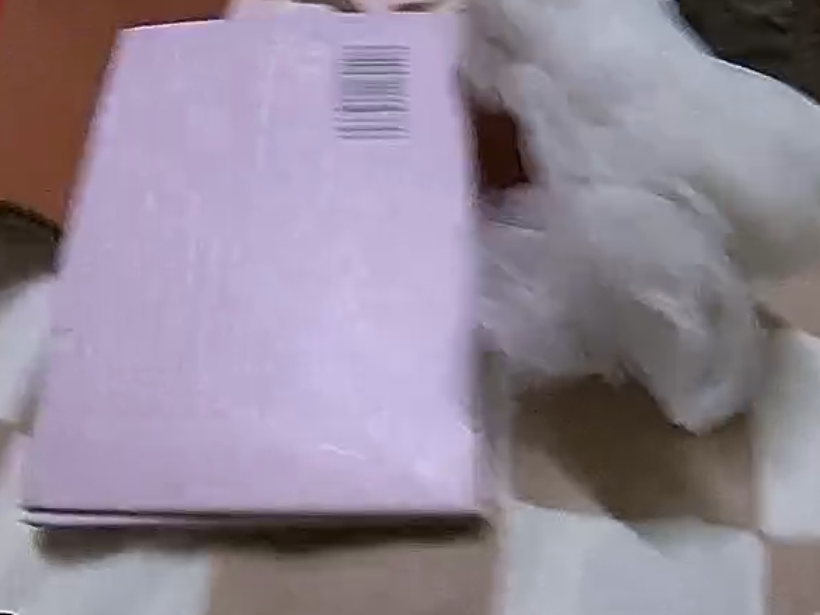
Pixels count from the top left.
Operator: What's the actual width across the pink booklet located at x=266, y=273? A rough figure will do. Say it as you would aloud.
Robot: six centimetres
